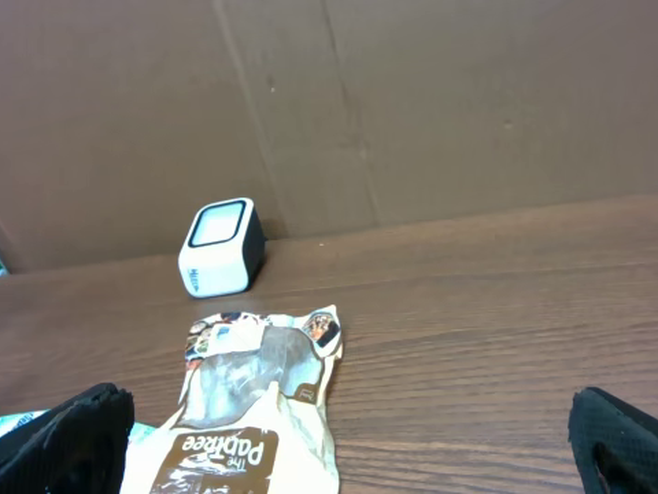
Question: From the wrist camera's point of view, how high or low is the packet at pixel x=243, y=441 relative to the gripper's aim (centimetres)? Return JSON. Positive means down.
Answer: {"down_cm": 16}

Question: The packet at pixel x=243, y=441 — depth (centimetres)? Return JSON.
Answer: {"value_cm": 29}

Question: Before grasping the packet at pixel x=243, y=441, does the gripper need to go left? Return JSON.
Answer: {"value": true}

